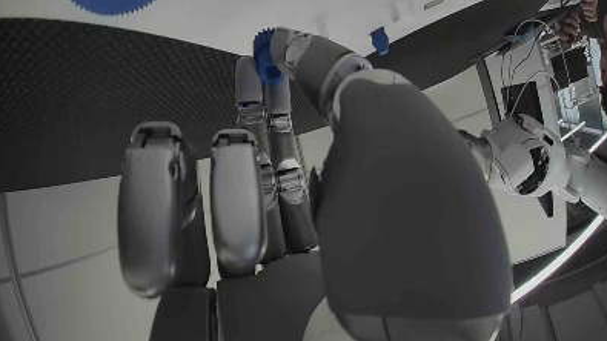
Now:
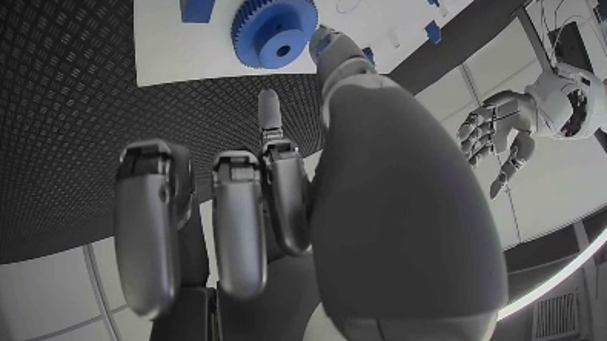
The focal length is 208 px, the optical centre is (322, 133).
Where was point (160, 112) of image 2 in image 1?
[18, 54]
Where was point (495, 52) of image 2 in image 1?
[445, 93]
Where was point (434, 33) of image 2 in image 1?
[380, 43]
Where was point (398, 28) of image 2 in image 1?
[331, 18]
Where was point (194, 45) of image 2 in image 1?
out of view
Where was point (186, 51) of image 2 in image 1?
out of view
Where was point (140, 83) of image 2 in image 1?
out of view
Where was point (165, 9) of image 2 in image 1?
out of view
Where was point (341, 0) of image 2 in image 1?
out of view
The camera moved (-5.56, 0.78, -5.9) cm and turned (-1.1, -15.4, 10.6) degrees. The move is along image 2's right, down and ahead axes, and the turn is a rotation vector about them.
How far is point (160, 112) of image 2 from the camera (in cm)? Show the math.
In image 1: (18, 54)
Lens distortion: too large to triangulate
Depth ≈ 15.6 cm
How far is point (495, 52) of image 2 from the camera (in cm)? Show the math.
In image 1: (445, 93)
Lens distortion: too large to triangulate
Depth ≈ 107.0 cm
